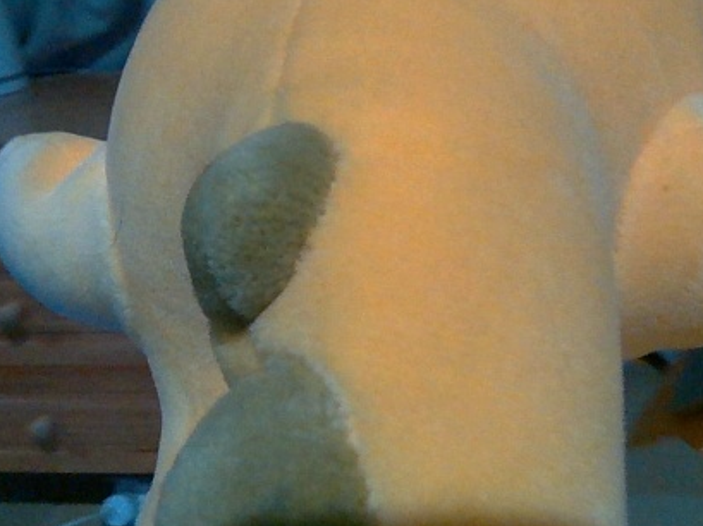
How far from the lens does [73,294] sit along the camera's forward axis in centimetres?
13.6

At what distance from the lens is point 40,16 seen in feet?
3.02

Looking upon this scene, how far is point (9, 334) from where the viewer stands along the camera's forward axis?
74.2 centimetres

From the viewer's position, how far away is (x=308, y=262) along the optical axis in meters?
0.06

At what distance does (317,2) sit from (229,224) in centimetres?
3.7

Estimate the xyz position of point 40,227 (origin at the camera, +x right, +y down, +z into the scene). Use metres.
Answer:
(-0.065, -0.007, 0.142)

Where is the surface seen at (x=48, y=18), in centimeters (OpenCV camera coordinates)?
(-41.7, -33.8, 92.2)

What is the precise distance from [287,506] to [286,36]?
0.176 ft

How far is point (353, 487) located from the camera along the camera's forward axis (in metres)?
0.06

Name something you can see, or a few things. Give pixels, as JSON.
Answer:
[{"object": "yellow-orange plush animal", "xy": [458, 232]}]

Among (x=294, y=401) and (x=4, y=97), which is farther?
(x=4, y=97)

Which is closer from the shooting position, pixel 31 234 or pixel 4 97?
pixel 31 234

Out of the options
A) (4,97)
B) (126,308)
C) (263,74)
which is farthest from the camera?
(4,97)

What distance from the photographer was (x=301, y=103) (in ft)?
0.24

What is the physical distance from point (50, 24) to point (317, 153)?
1006 millimetres

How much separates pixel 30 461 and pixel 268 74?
2.877 ft

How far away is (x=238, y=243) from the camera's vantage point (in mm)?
62

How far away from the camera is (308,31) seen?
80 millimetres
